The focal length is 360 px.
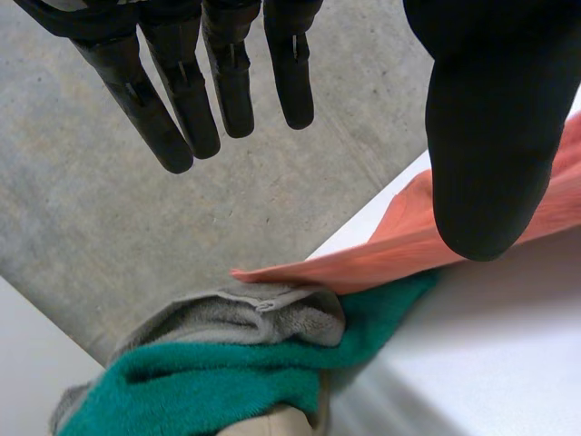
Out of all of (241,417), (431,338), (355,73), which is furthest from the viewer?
(355,73)

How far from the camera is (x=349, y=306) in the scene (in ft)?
1.11

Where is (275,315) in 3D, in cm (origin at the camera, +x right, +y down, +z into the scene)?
(-1.2, 7.4, 27.9)

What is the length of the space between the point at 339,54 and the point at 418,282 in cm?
47.2

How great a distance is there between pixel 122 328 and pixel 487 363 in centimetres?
53.9

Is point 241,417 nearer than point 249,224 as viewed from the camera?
Yes

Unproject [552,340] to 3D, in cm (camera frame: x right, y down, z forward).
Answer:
(16.8, 7.7, 22.8)

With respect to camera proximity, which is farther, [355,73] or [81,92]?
[355,73]

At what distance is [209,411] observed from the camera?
0.23 m

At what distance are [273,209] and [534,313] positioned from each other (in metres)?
0.44

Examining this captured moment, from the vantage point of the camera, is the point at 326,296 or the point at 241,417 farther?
the point at 326,296

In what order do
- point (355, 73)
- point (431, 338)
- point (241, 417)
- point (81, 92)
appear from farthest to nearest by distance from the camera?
point (355, 73)
point (81, 92)
point (431, 338)
point (241, 417)

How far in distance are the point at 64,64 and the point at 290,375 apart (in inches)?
21.59

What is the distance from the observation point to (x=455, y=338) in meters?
0.28

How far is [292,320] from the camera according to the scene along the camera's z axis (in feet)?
0.93

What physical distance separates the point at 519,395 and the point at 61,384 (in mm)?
559

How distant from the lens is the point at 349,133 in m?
0.66

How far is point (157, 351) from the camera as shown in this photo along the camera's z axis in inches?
9.39

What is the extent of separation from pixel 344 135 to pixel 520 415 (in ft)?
1.72

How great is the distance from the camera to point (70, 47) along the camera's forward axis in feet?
1.73

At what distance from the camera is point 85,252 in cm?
55.7

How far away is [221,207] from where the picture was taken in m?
0.61

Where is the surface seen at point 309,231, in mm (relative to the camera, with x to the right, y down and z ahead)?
(32, 19, 653)
